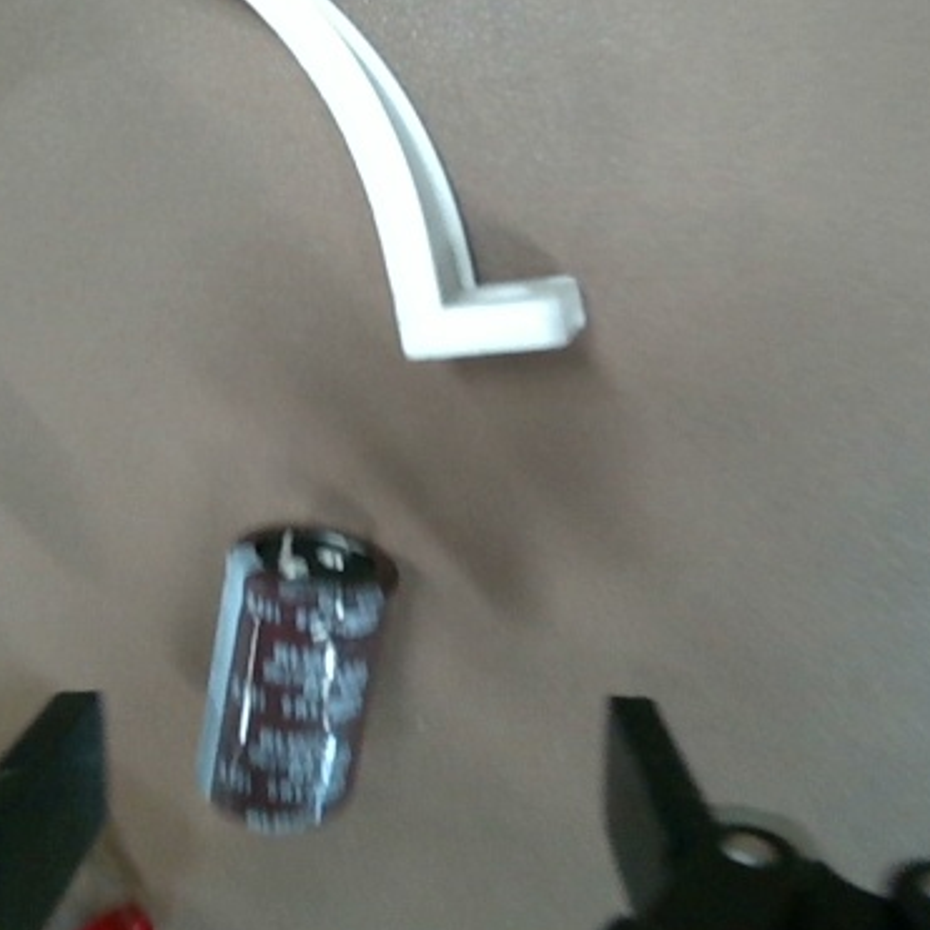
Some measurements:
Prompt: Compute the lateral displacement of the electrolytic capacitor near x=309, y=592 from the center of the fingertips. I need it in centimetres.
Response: left 0.7

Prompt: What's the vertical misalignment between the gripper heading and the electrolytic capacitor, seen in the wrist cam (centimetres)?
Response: up 2.8

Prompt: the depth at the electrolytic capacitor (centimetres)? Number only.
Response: 16.5

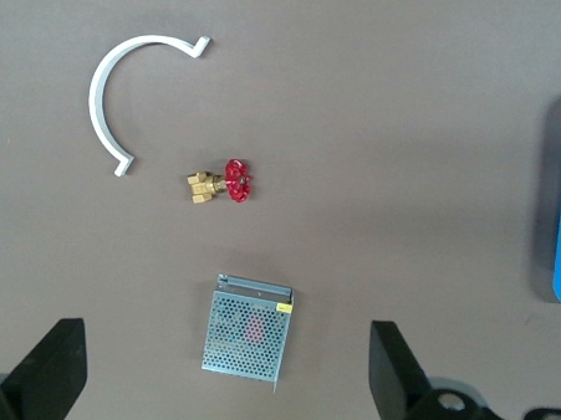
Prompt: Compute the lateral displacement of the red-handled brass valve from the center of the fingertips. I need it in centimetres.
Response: left 5.3

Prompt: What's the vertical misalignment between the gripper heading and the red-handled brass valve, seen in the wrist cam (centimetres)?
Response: up 0.2

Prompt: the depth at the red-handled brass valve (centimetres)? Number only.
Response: 58.6

